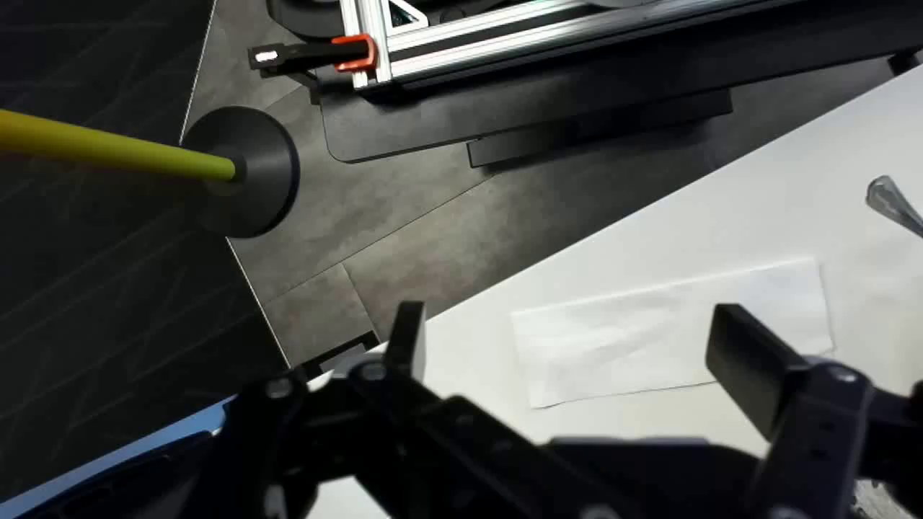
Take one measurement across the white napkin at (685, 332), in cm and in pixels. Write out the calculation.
Actual span ~ 23.5 cm
Edge pixels: (522, 363), (825, 307)
Span in the image = sqrt((825 - 522)**2 + (363 - 307)**2) = 308 px
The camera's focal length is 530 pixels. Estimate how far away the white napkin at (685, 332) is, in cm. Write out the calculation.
Depth = focal length * actual span / span in the image = 530 * 23.5 / 308 = 40.4 cm
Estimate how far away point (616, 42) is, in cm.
43.9
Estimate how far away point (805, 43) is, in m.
0.428
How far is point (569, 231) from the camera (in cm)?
132.9
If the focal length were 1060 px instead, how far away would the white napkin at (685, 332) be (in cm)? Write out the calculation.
Depth = focal length * actual span / span in the image = 1060 * 23.5 / 308 = 80.9 cm
